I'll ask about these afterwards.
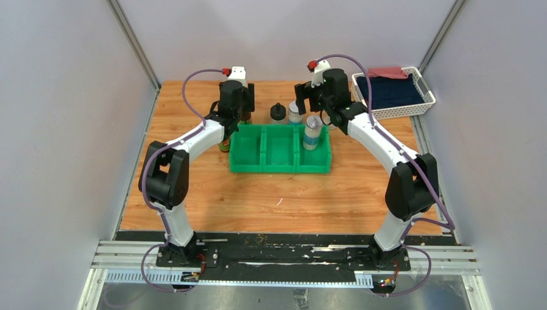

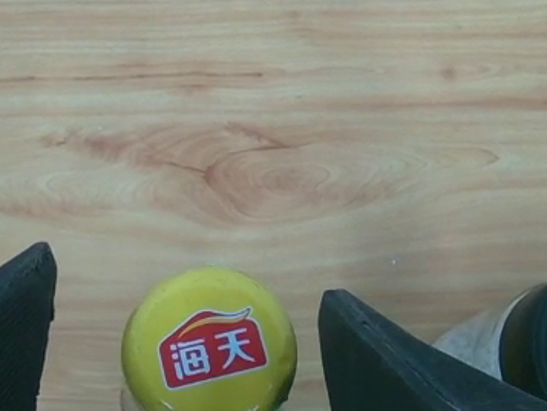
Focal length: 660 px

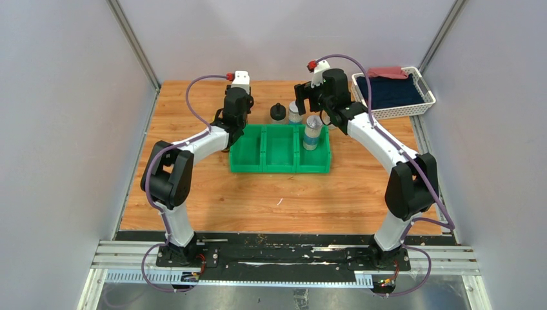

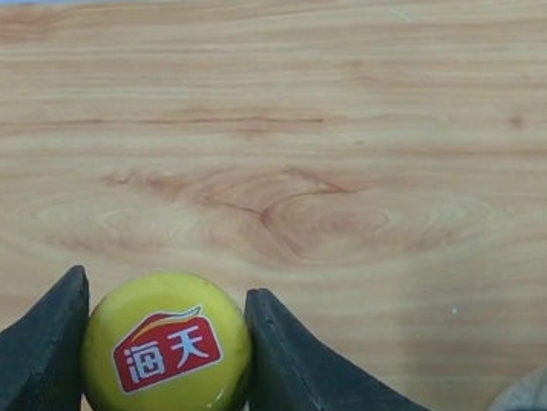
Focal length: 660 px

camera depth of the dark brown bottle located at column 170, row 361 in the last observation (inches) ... 4.6
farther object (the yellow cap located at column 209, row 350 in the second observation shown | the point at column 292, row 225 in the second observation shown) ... point at column 292, row 225 in the second observation shown
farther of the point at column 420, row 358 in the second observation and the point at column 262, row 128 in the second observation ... point at column 262, row 128 in the second observation
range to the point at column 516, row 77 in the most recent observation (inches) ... 15.1
